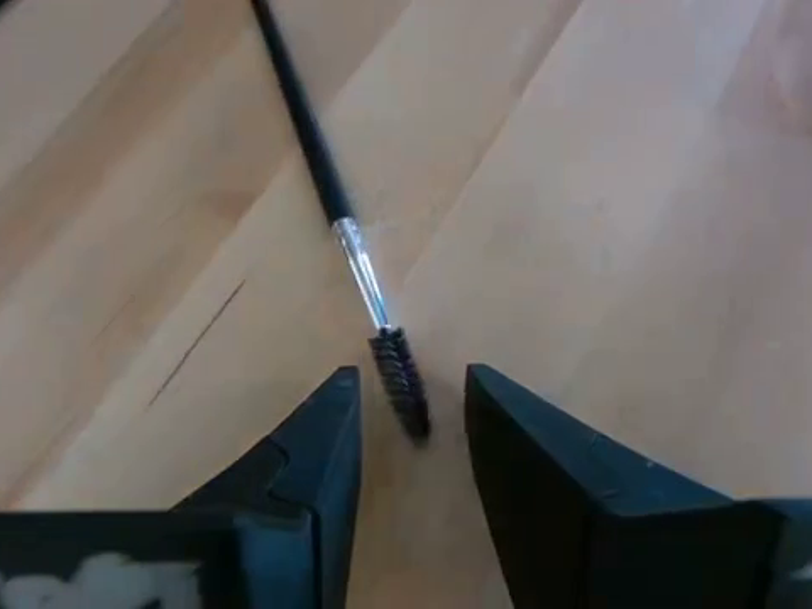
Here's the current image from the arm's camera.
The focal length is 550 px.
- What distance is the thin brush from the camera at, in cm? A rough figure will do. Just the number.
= 12
